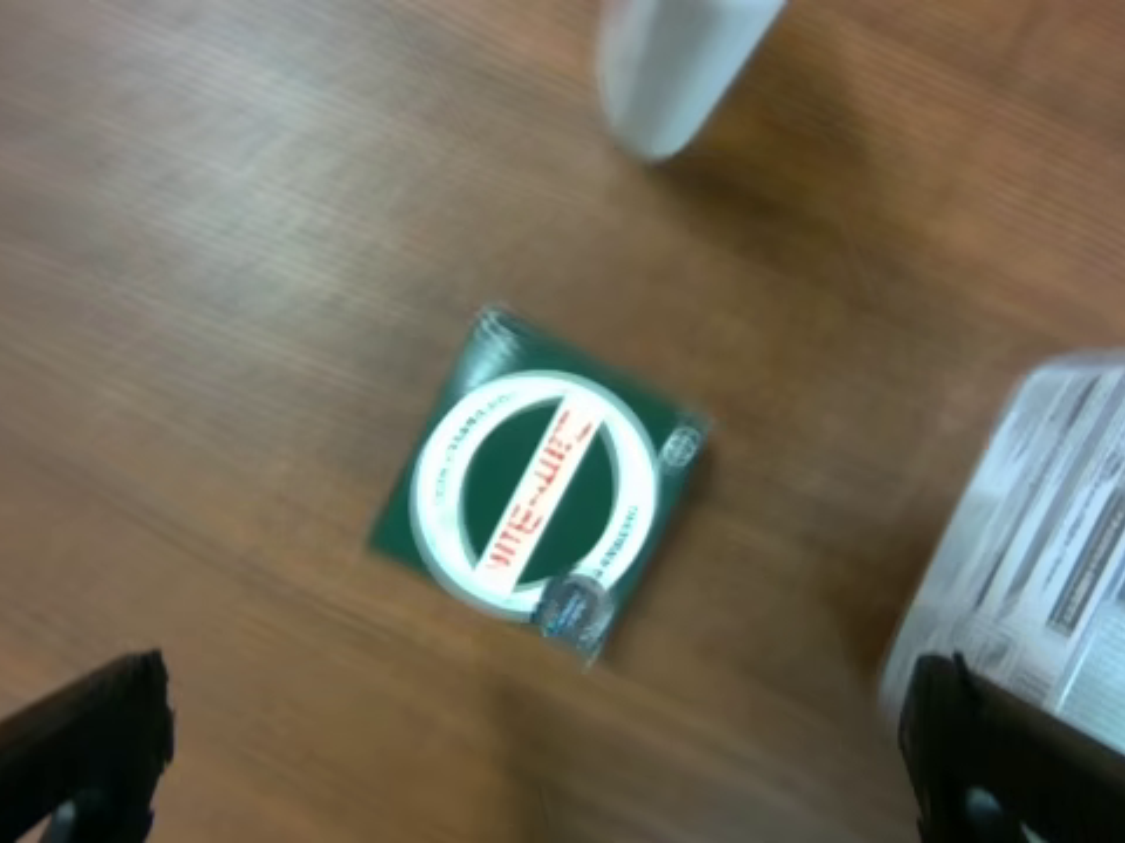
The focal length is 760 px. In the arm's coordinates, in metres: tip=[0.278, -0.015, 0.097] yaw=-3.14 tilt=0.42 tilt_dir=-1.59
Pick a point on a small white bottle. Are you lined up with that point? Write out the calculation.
Small white bottle: pixel (676, 45)
Going straight down, the gripper lands at: (533, 552)
Offset right in the picture ~ 0.024 m
Offset up in the picture ~ 0.099 m
Picture right, in the arm's axes = (cos(yaw), sin(yaw)) = (cos(-3.14), sin(-3.14)) = (-1.000, -0.002)
Picture up, in the arm's axes = (-sin(yaw), cos(yaw)) = (0.002, -1.000)
Move = offset right * picture right + offset up * picture up = 0.024 * (-1.000, -0.002) + 0.099 * (0.002, -1.000) = (-0.024, -0.099) m
Goal = tip + move = (0.278, -0.015) + (-0.024, -0.099) = (0.254, -0.114) m
Length of the move = sqrt((-0.024)**2 + (-0.099)**2) = 0.102 m
Lined up (within 0.02 m)? 0.102 >= 0.02, so no
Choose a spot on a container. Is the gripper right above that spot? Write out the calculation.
Container: pixel (1105, 595)
Going straight down, the gripper lands at: (533, 552)
Offset right in the picture ~ 0.104 m
Offset up in the picture ~ 0.002 m
Picture right, in the arm's axes = (cos(yaw), sin(yaw)) = (cos(-3.14), sin(-3.14)) = (-1.000, -0.002)
Picture up, in the arm's axes = (-sin(yaw), cos(yaw)) = (0.002, -1.000)
Move = offset right * picture right + offset up * picture up = 0.104 * (-1.000, -0.002) + 0.002 * (0.002, -1.000) = (-0.104, -0.002) m
Goal = tip + move = (0.278, -0.015) + (-0.104, -0.002) = (0.174, -0.017) m
Length of the move = sqrt((-0.104)**2 + (-0.002)**2) = 0.104 m
Lined up (within 0.02 m)? 0.104 >= 0.02, so no
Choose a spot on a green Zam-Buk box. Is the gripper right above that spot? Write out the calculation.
Green Zam-Buk box: pixel (542, 483)
Going straight down, the gripper lands at: (533, 552)
Offset right in the picture ~ 0.002 m
Offset up in the picture ~ 0.016 m
Picture right, in the arm's axes = (cos(yaw), sin(yaw)) = (cos(-3.14), sin(-3.14)) = (-1.000, -0.002)
Picture up, in the arm's axes = (-sin(yaw), cos(yaw)) = (0.002, -1.000)
Move = offset right * picture right + offset up * picture up = 0.002 * (-1.000, -0.002) + 0.016 * (0.002, -1.000) = (-0.002, -0.016) m
Goal = tip + move = (0.278, -0.015) + (-0.002, -0.016) = (0.276, -0.031) m
Length of the move = sqrt((-0.002)**2 + (-0.016)**2) = 0.016 m
Lined up (within 0.02 m)? 0.016 < 0.02, so yes
